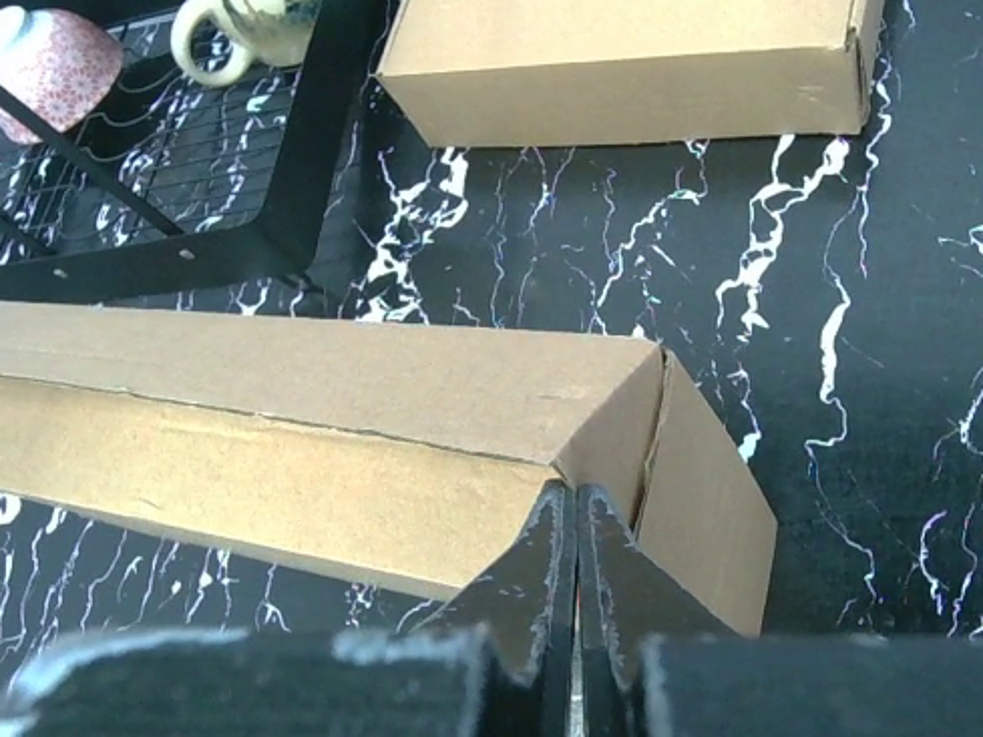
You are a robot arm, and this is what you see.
distance camera to the box at <551, 29>:
40.3 cm.
the box at <551, 29> lateral offset:
1.4 cm to the left.
